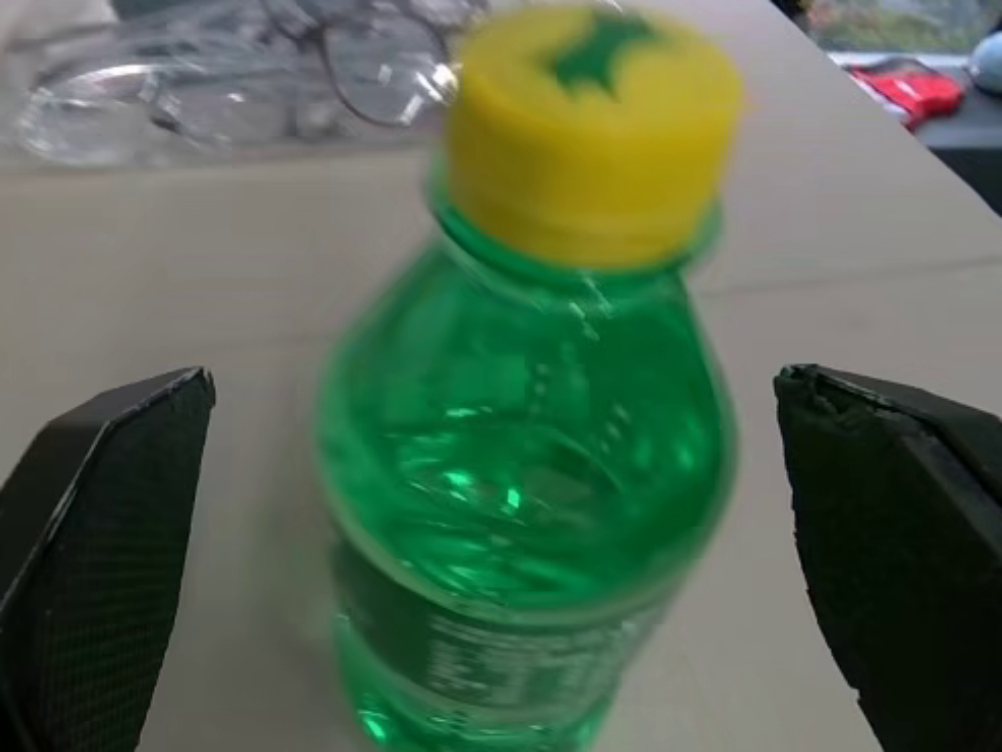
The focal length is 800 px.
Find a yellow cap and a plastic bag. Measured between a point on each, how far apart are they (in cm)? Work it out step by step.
Yellow cap: pixel (596, 112), depth: about 7.1 cm
Plastic bag: pixel (285, 7), depth: about 36.8 cm
Difference in the image plane: about 15.1 cm
Depth difference = 36.8 - 7.1 = 29.7 cm
Distance = sqrt(difference in the image plane^2 + depth difference^2) = sqrt(15.1^2 + 29.7^2) = 33.3 cm
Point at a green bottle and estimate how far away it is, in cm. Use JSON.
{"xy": [582, 153], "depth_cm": 7.0}
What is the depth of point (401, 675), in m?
0.137
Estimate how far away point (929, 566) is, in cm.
6.8
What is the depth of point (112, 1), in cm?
37.0
